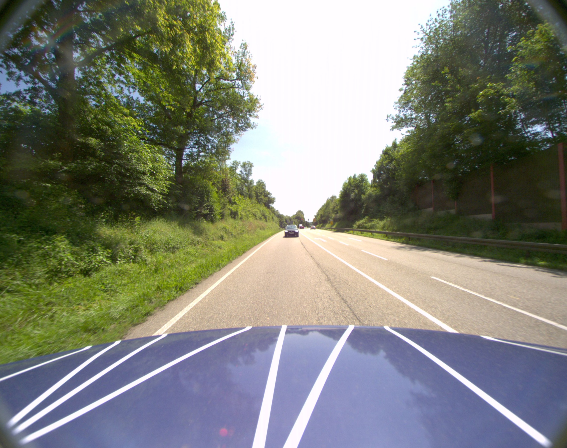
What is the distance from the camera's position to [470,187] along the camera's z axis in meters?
14.4

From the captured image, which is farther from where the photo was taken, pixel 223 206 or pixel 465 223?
pixel 223 206

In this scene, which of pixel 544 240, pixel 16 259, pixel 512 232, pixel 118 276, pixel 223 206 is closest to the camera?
pixel 16 259

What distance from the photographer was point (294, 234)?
2529 cm

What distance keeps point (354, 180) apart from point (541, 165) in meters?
34.7

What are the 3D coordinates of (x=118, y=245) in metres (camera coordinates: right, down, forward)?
(-4.93, 0.57, 5.92)

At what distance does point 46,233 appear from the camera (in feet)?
17.7

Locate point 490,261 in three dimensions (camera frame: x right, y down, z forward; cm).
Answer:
(837, 143, 808)

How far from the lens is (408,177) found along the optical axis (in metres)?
22.0

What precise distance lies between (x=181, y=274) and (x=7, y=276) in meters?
3.29

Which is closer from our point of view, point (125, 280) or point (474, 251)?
point (125, 280)

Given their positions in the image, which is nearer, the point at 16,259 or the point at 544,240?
the point at 16,259

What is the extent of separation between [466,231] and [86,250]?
18.8 m

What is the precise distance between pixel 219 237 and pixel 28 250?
10251 mm

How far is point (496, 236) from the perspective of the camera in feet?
36.2

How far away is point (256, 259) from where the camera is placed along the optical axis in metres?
9.68

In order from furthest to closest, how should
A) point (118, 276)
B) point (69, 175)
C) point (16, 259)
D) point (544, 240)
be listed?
point (544, 240)
point (69, 175)
point (118, 276)
point (16, 259)

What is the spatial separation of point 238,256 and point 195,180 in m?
8.50

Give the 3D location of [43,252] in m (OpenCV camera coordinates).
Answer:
(-5.40, 0.58, 4.47)

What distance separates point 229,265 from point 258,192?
57929 mm

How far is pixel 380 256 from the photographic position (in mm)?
9602

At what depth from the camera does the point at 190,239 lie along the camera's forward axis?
10.4 metres

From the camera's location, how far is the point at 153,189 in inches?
336
